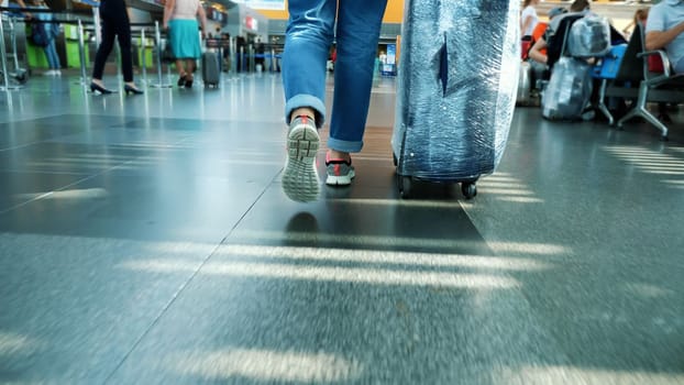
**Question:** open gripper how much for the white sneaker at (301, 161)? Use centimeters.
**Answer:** 8.7 cm

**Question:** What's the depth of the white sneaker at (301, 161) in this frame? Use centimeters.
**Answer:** 220.0 cm

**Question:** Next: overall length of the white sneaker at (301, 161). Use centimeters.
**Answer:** 26.8 cm

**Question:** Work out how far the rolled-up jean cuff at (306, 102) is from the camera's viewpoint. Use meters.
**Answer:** 2.247 m

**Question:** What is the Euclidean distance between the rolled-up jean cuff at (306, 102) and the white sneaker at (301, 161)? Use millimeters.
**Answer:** 196 mm

